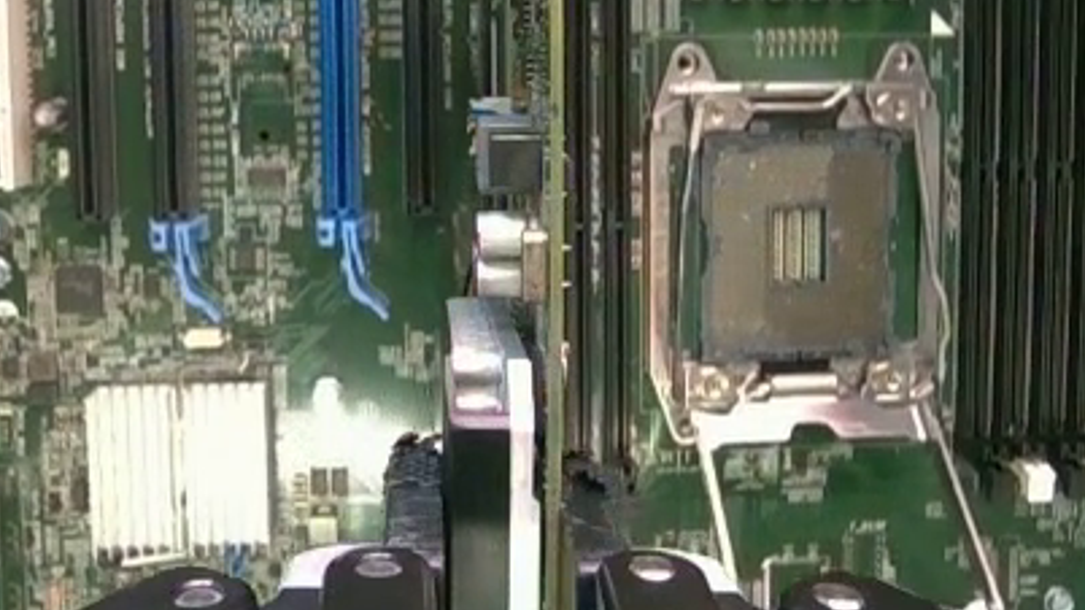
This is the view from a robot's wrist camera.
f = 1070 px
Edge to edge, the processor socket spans 3.0 inches.
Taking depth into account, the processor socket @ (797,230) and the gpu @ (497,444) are 6.6 inches apart.
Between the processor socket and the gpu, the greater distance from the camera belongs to the processor socket.
